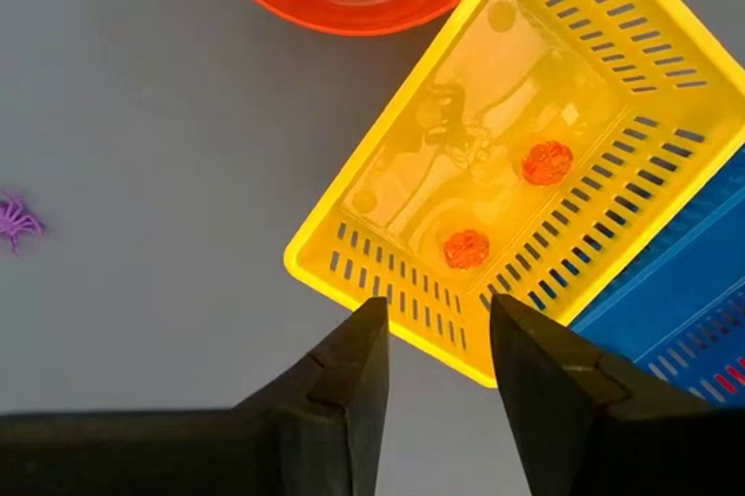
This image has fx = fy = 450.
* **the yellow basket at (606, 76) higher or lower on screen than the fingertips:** Higher
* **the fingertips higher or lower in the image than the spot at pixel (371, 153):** Lower
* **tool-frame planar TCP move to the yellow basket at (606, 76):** Right by 8.5cm, up by 5.8cm
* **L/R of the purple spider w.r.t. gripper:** Left
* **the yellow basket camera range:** 19.9cm
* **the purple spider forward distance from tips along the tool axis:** 9.9cm
